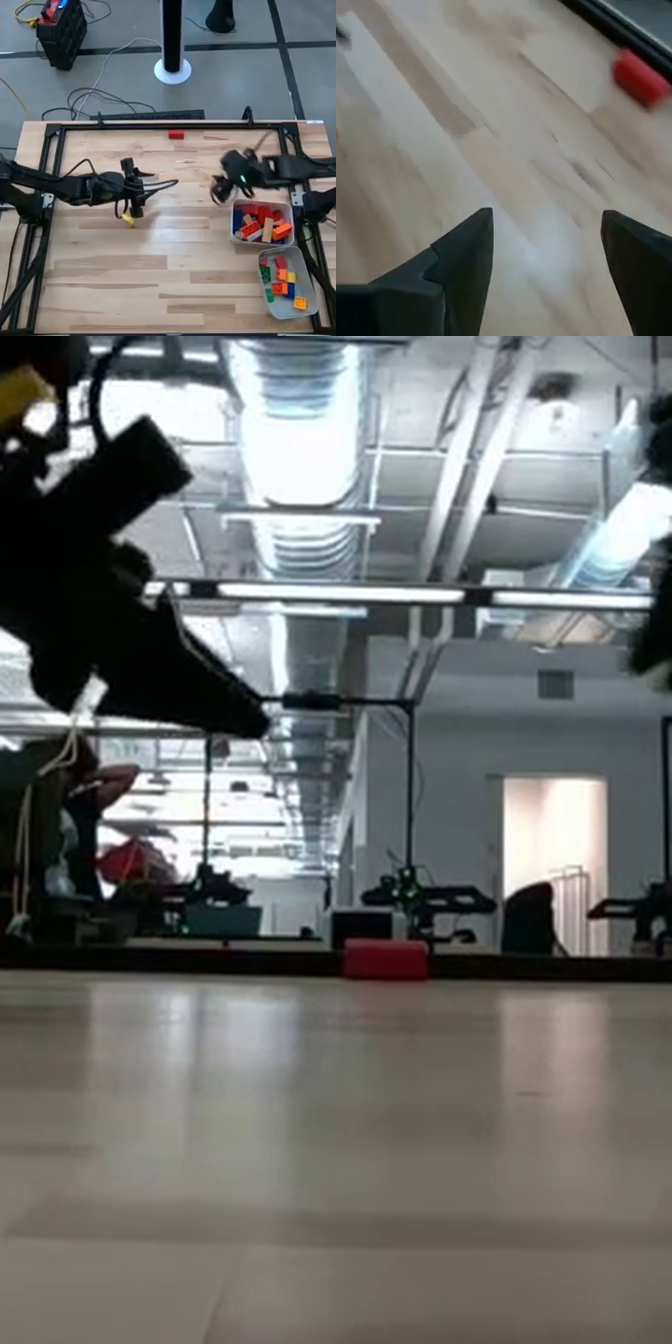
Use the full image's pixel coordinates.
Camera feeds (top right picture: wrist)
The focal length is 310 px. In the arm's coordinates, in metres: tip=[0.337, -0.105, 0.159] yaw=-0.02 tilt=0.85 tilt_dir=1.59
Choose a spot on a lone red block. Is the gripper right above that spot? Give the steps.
Lone red block: at (642, 77)
Spot straight below the gripper: (542, 284)
Gap right in the image ≈ 0.110 m
Gap up in the image ≈ 0.203 m
Image right, in the arm's axes = (cos(yaw), sin(yaw)) = (cos(-0.02), sin(-0.02)) = (1.000, -0.020)
Image up, in the arm's axes = (-sin(yaw), cos(yaw)) = (0.020, 1.000)
Move = gap right × image right + gap up × image up = 0.110 × (1.000, -0.020) + 0.203 × (0.020, 1.000) = (0.114, 0.201) m
Target = tip + move = (0.337, -0.105) + (0.114, 0.201) = (0.451, 0.096) m
Length of the move = √(0.114² + 0.201²) = 0.231 m
Lined up (within 0.02 m)? 0.231 ≥ 0.02, so no
